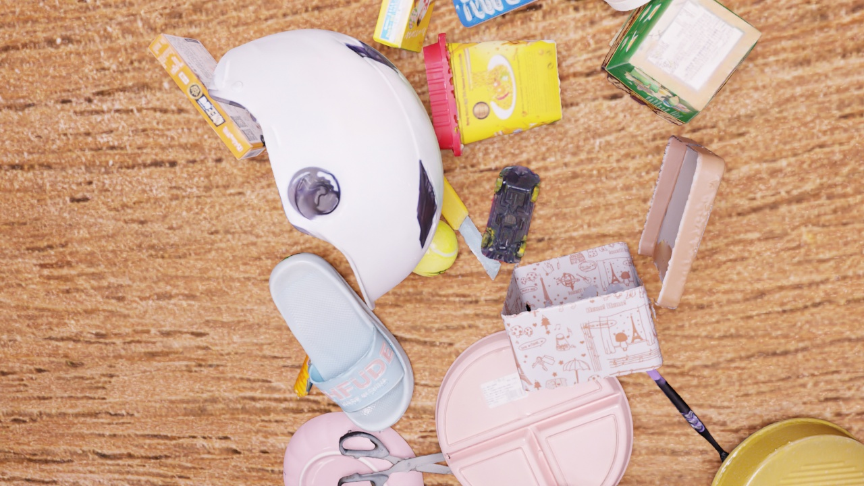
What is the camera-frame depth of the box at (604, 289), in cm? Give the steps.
Edge pixels: (673, 136), (594, 379)
Physical size across the line of sight ≈ 24.6 cm
Size in pixels = √((673 − 594)² + (379 − 136)²) = 256 px
Focal length ≈ 620 px
Distance = focal length × physical size ÷ size in pixels = 620 × 24.6 ÷ 256 = 59.6 cm
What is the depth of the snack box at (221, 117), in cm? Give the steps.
Edge pixels: (162, 34), (258, 154)
Physical size across the line of sight ≈ 17.1 cm
Size in pixels = √((258 − 162)² + (154 − 34)²) = 154 px
Distance = focal length × physical size ÷ size in pixels = 620 × 17.1 ÷ 154 = 68.8 cm
